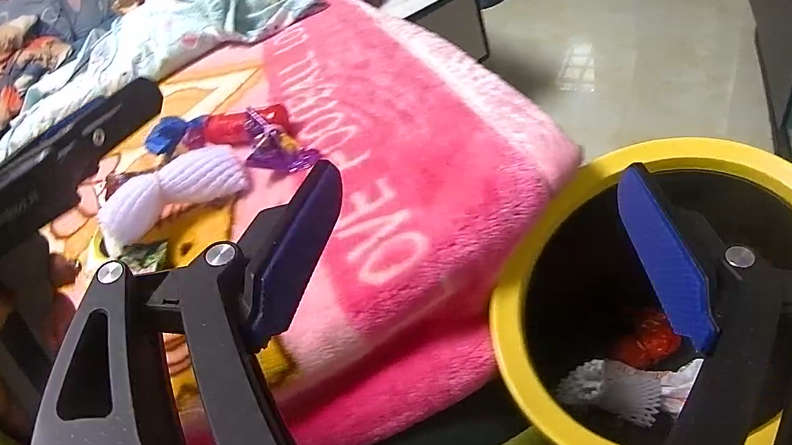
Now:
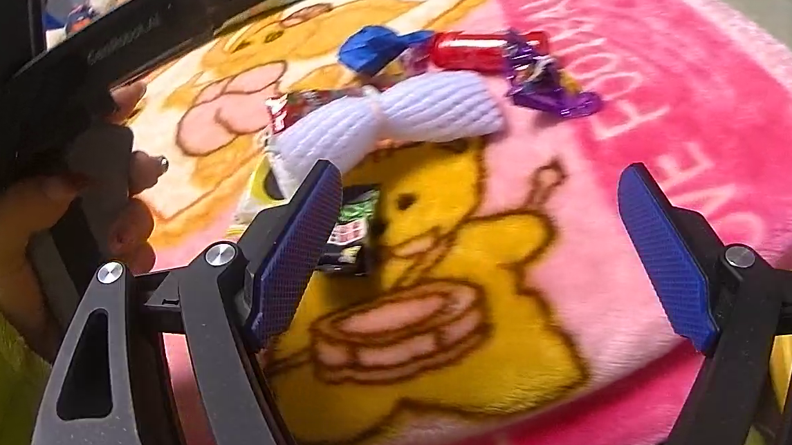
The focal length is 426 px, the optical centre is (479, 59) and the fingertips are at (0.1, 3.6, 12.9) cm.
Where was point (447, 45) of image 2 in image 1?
[215, 125]
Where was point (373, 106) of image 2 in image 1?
[154, 180]
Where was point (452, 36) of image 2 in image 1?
[219, 118]
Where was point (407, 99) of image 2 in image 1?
[175, 172]
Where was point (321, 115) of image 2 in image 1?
[122, 191]
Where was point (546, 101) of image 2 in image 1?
[273, 161]
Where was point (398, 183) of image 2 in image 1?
[183, 235]
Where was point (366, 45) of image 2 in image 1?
[160, 134]
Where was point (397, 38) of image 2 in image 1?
[183, 124]
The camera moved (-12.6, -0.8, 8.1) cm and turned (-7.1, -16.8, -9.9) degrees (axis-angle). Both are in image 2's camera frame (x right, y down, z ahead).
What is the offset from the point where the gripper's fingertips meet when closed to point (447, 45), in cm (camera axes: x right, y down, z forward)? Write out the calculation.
Same point in image 1: (215, 125)
Lens distortion: too large to triangulate
Depth by eye ~ 34.5 cm
Right of the camera = (x - centre x) * depth / focal length = (447 - 479) * 34.5 / 426 = -2.6 cm
Down from the camera = (y - centre y) * depth / focal length = (45 - 59) * 34.5 / 426 = -1.1 cm
From the fingertips = (right, down, depth) - fingertips = (-2.6, -1.1, 34.5) - (0.1, 3.6, 12.9) = (-2.7, -4.7, 21.6) cm
Is that point where the fingertips would close? no
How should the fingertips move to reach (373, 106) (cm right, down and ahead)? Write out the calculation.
Same point in image 1: (154, 180)
Lens distortion: too large to triangulate
Depth by eye ~ 26.3 cm
Right of the camera ~ -6.8 cm
Down from the camera ~ 3.0 cm
From the fingertips = (right, down, depth) - fingertips = (-6.8, 3.0, 26.3) - (0.1, 3.6, 12.9) = (-6.9, -0.6, 13.4) cm
Is that point where the fingertips would close? no
